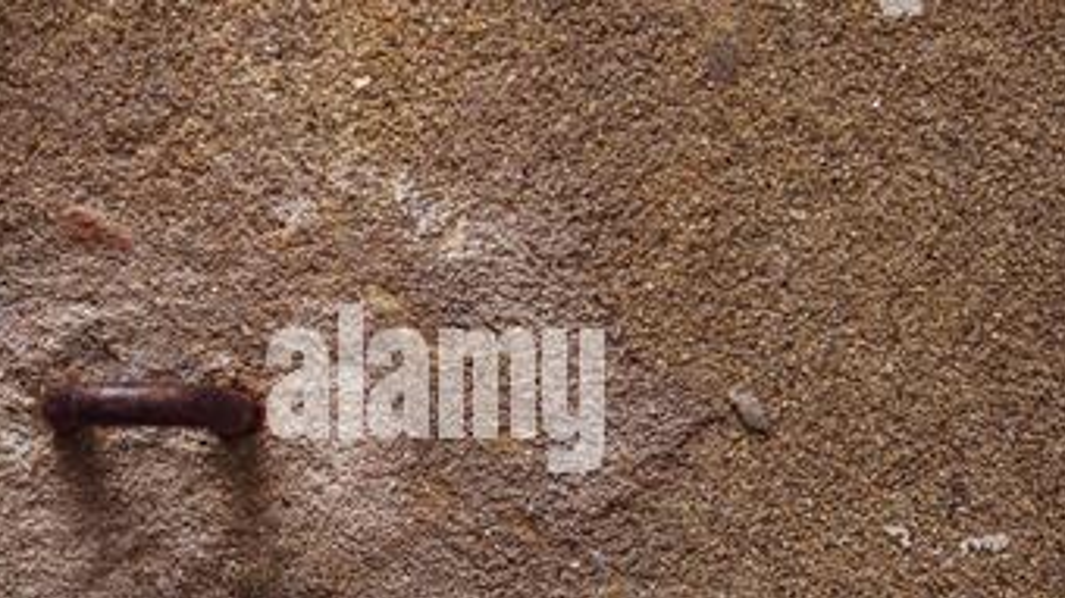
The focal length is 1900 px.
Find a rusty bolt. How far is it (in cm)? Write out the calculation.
Position in the image: (155, 408)
Opposite edges: (45, 405), (261, 411)
Size in pixels = √((261 − 45)² + (411 − 405)²) = 216 px
Real size ≈ 12.0 cm
Distance = focal length × real size ÷ size in pixels = 1900 × 12.0 ÷ 216 = 105.6 cm
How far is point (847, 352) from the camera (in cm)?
109.1
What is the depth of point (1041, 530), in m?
1.091
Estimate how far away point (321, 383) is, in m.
1.099
